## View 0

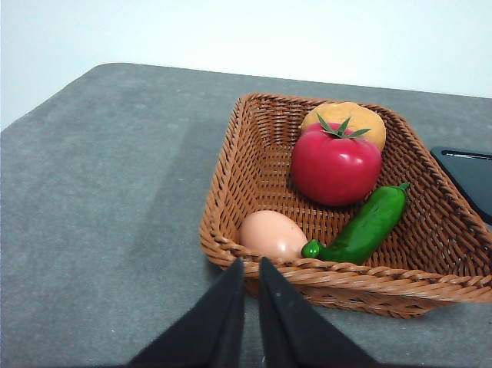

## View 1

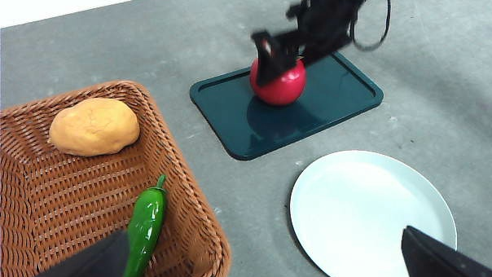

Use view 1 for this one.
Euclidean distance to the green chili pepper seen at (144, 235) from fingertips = 27.0 cm
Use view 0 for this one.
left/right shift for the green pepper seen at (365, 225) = 8.9 cm right
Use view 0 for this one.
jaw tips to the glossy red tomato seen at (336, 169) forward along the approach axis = 18.0 cm
